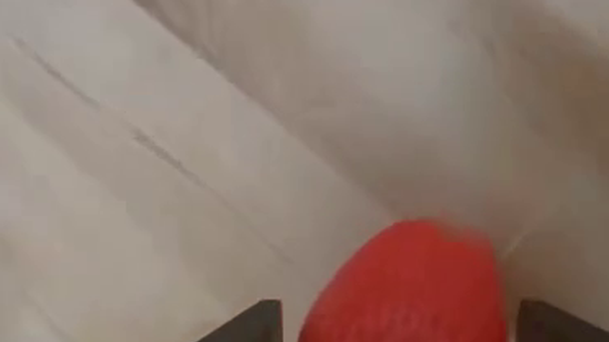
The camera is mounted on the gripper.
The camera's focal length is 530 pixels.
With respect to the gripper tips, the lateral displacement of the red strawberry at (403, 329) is 0.1 inches left.
